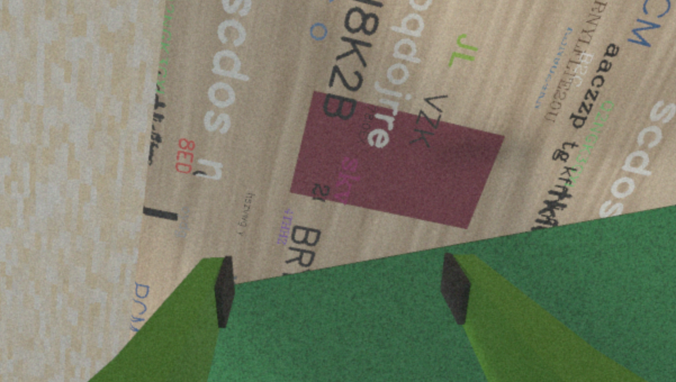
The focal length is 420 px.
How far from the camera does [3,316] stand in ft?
4.17

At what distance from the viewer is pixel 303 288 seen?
23.7cm

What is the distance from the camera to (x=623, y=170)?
23.0cm

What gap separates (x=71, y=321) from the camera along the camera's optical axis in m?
1.30

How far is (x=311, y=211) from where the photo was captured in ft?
0.73

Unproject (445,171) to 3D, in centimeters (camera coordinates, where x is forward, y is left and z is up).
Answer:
(22.0, -5.5, 1.0)

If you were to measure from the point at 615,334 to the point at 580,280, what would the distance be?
0.164 ft

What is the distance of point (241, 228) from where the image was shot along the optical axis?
221mm

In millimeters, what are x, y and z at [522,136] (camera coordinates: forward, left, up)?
(217, -91, 27)

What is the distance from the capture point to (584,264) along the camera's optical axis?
24.8cm

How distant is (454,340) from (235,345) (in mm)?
131

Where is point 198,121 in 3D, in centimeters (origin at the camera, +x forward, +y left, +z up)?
(19.8, 6.7, 3.3)

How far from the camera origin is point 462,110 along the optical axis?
0.21m

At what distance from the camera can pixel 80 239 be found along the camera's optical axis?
1201 mm
